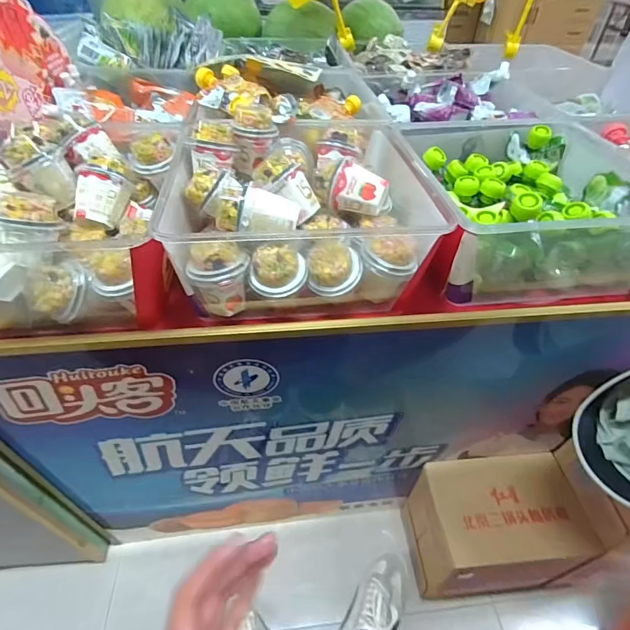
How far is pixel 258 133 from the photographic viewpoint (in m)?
0.508

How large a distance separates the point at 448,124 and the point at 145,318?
0.535 meters

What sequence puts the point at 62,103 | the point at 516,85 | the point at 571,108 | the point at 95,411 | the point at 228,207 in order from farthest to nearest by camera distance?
the point at 516,85 > the point at 571,108 > the point at 62,103 > the point at 95,411 > the point at 228,207

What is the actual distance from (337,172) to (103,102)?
51.2cm

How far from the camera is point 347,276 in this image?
430mm

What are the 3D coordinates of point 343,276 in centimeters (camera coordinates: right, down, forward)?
(3.2, -4.4, 42.5)

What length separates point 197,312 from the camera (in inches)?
17.69

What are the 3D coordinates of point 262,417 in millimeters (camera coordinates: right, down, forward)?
(-135, 259, 998)

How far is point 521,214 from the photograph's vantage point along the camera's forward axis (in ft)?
1.400

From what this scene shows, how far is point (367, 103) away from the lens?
72.2 cm

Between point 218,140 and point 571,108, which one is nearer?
point 218,140

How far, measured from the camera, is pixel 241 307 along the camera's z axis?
0.444 m

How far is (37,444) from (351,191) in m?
0.646

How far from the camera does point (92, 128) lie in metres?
0.494

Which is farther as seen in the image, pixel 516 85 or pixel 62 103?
pixel 516 85

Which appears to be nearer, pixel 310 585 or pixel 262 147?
pixel 262 147

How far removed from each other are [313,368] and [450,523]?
1.498ft

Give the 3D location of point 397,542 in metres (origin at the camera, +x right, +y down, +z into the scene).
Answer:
(0.194, 0.534, 0.939)

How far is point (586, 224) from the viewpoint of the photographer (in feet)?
1.210

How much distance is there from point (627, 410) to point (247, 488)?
643 millimetres

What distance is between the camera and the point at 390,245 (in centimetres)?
42.1

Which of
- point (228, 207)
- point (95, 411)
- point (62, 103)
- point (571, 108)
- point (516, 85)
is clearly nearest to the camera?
point (228, 207)

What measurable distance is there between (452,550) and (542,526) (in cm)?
16.6
